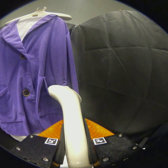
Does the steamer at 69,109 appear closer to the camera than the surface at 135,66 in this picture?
yes

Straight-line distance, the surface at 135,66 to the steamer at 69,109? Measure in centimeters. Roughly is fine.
46 cm

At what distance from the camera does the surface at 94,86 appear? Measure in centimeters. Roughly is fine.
64 cm

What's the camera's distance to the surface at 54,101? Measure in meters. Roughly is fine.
0.21 m

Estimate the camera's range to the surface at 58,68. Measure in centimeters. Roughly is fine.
21 cm

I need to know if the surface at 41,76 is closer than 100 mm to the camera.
no

